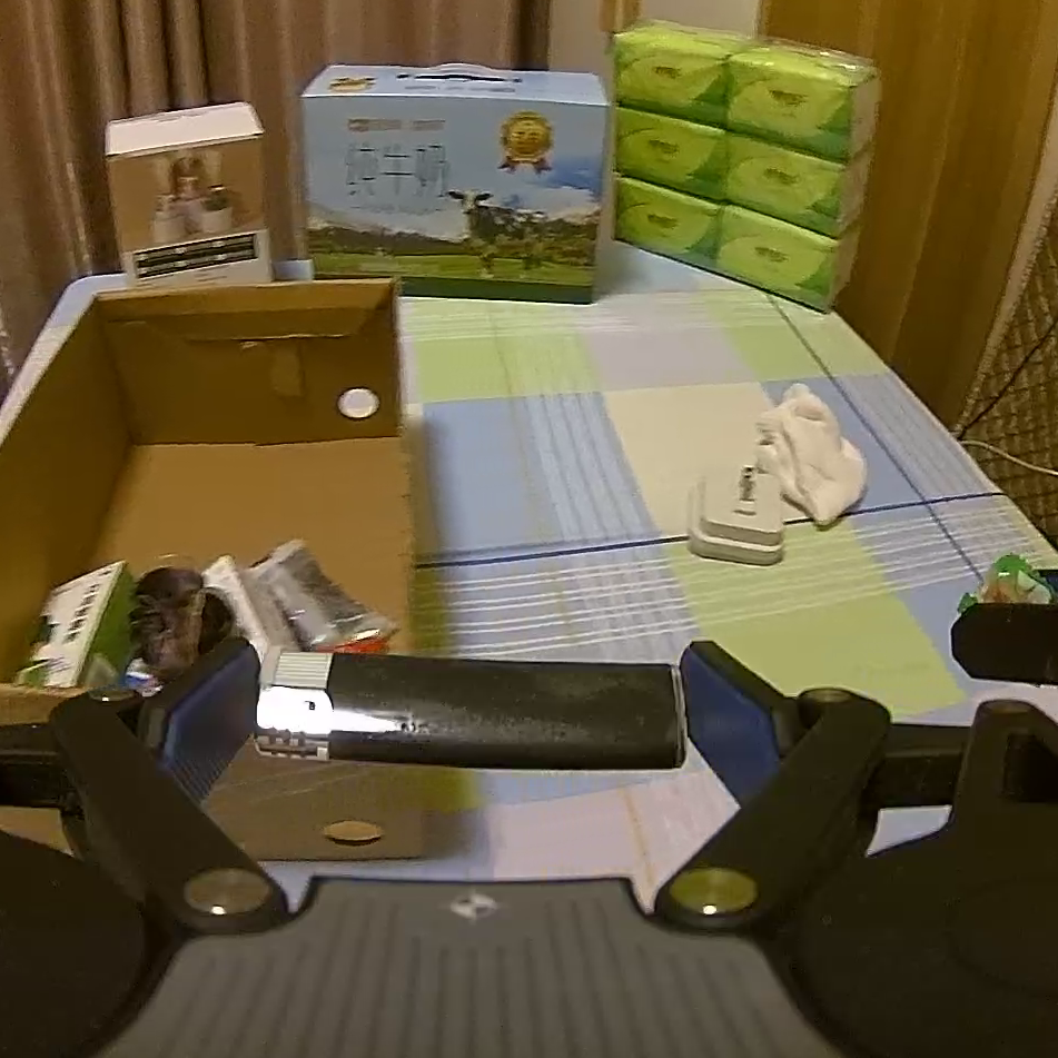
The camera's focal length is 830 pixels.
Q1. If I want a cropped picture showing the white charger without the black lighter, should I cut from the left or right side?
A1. Left.

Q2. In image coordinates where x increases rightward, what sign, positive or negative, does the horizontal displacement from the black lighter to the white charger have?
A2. Positive.

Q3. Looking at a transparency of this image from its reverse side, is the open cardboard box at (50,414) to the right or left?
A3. Right.

